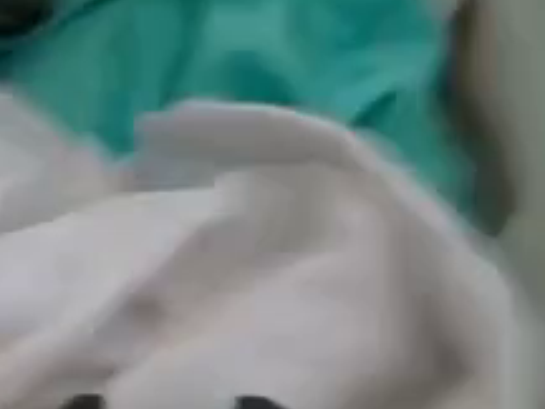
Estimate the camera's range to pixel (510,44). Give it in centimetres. 34.1 centimetres
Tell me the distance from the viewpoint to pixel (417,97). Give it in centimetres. 30.2 centimetres
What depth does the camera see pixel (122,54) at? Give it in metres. 0.268 metres
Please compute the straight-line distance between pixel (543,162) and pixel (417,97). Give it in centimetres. 4.6 centimetres
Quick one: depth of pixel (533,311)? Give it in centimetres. 28.1 centimetres
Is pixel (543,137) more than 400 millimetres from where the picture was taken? No
